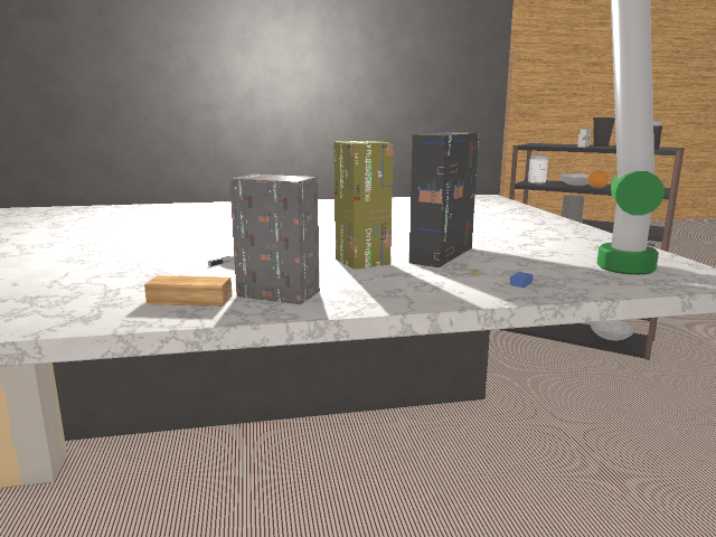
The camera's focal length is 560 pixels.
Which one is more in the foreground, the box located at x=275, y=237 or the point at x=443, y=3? The box located at x=275, y=237.
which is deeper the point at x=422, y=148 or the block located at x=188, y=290 The point at x=422, y=148.
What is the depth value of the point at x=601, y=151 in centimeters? 219.9 cm.
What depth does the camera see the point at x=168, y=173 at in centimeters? 156.7 cm.
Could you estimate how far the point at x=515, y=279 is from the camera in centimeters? 83.5 cm.
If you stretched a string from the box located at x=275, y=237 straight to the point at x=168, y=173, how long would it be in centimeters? 94.9 cm.
